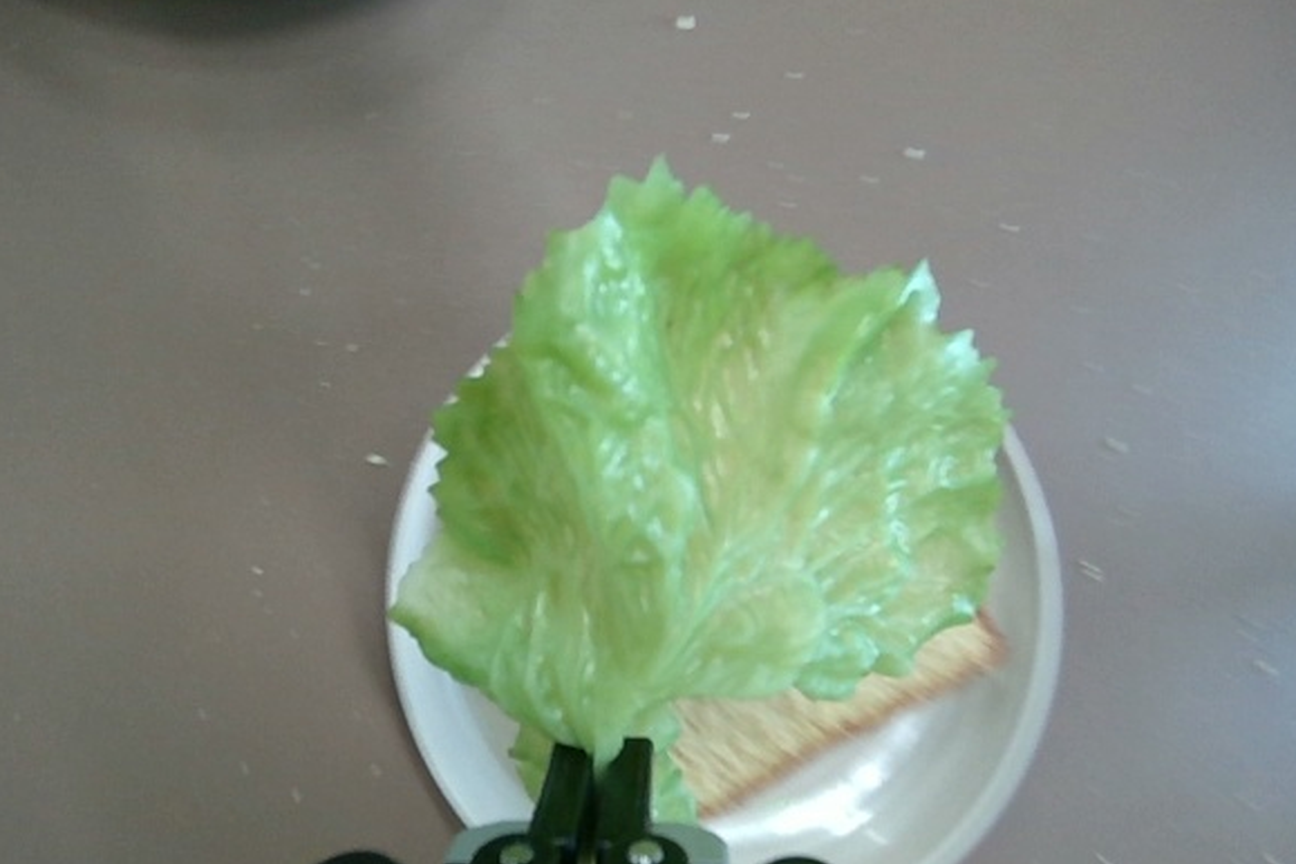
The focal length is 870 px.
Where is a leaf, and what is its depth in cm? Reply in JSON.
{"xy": [715, 506], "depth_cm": 13.9}
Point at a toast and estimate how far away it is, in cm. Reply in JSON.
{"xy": [840, 721], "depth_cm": 25.2}
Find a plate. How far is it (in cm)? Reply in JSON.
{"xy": [992, 721], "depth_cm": 26.5}
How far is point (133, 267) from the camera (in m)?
0.255
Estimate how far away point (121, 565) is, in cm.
24.3
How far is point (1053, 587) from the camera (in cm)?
26.9
